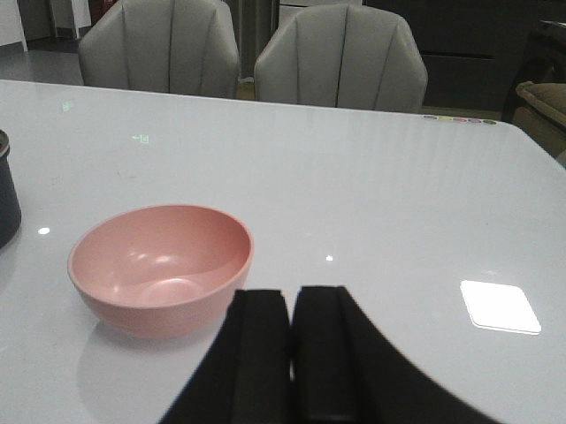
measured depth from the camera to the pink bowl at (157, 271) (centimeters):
37.1
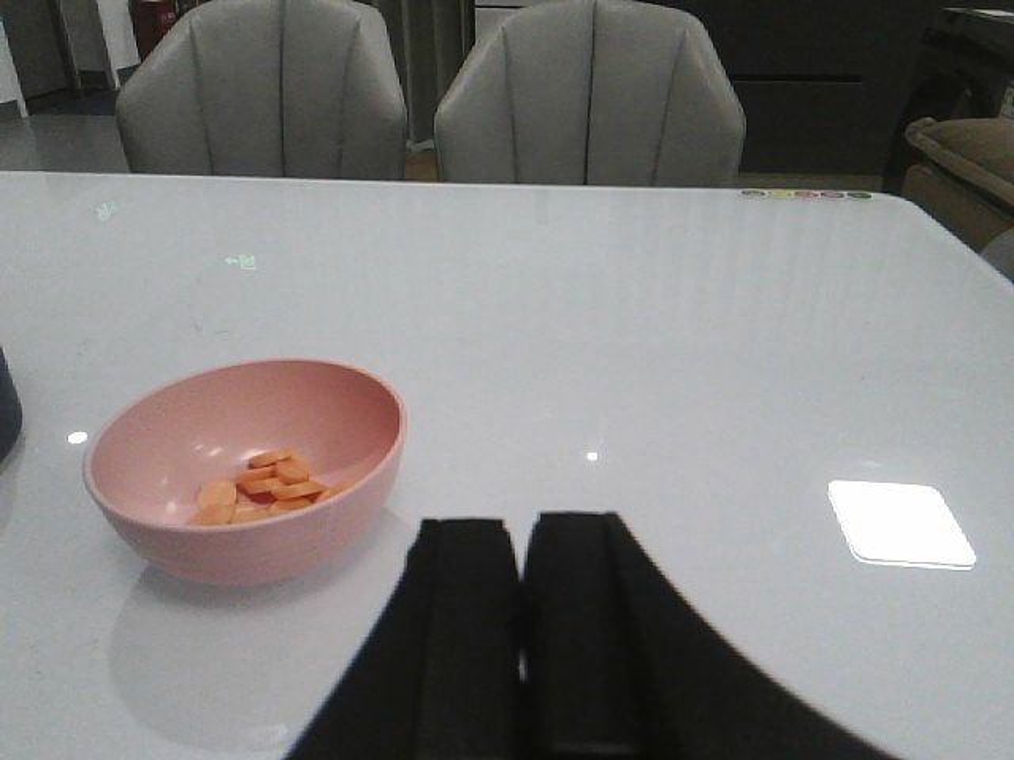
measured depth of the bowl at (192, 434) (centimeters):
37.3
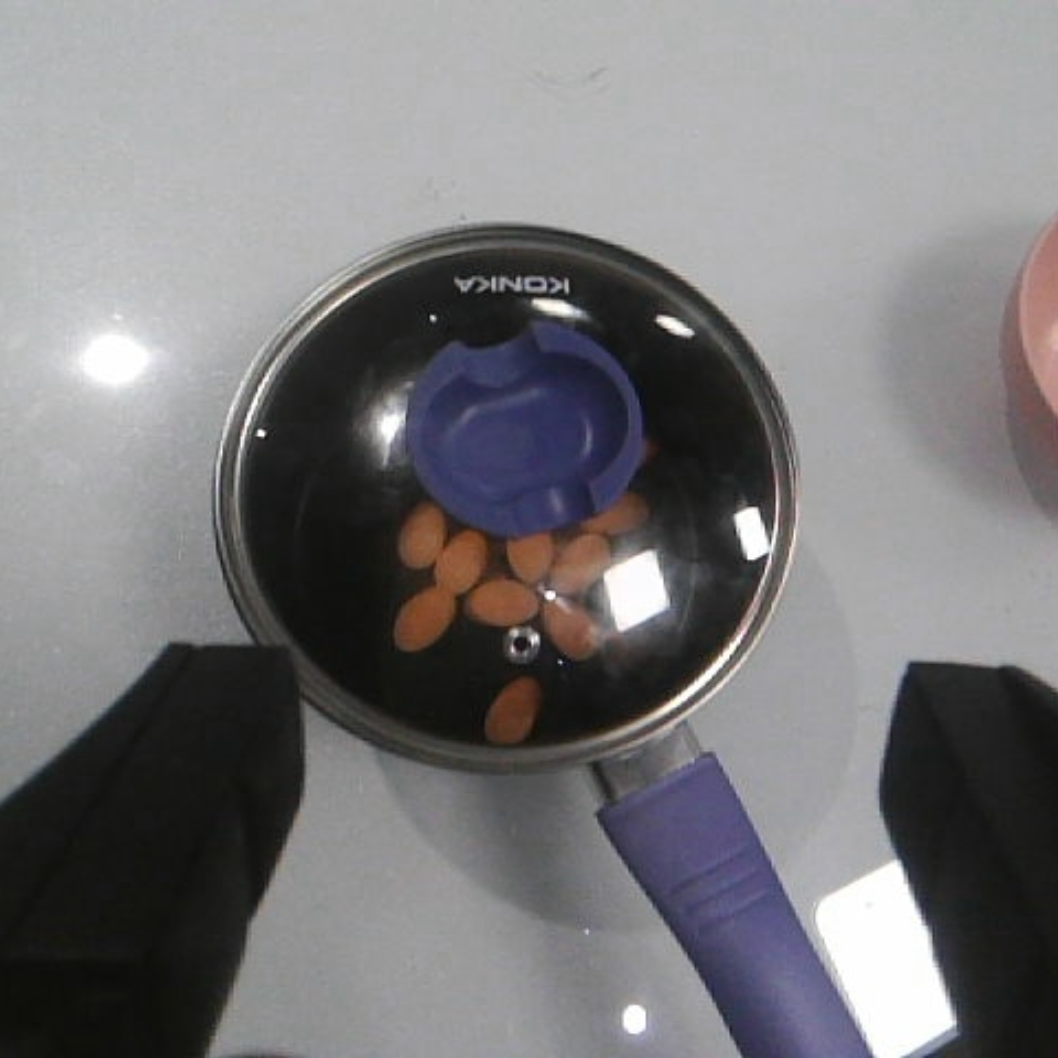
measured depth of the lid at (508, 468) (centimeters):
27.8
